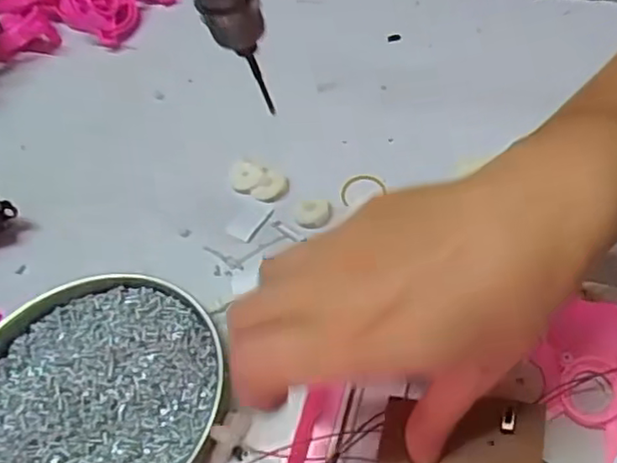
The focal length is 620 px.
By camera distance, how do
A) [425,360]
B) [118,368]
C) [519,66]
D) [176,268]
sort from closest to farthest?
1. [425,360]
2. [118,368]
3. [176,268]
4. [519,66]

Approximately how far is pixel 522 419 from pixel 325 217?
7.24 inches

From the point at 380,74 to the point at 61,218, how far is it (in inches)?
9.28

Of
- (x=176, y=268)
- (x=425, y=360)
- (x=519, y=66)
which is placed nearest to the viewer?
(x=425, y=360)

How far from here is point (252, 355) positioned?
0.761ft

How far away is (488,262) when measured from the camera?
0.668ft

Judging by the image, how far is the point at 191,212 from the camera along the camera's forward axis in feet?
1.419

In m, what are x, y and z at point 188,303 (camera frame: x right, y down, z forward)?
(-0.062, 0.039, 0.372)

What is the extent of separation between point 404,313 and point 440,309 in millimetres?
12

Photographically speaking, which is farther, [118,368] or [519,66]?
[519,66]

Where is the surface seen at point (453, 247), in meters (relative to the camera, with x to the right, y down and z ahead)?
(0.050, 0.006, 0.210)

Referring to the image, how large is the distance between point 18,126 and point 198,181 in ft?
0.453

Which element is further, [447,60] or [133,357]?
[447,60]

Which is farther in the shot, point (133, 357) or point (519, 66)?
point (519, 66)

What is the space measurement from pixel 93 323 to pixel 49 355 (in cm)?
2.5

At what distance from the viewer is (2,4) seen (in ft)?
1.824

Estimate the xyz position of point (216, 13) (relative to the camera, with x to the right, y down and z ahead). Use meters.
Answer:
(-0.033, -0.084, 0.254)

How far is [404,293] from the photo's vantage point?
0.209 metres

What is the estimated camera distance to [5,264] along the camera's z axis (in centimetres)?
43.6

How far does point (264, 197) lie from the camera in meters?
0.425

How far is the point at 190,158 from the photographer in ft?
1.522

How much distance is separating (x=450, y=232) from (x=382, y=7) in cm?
34.9

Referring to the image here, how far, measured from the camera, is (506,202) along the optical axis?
212mm
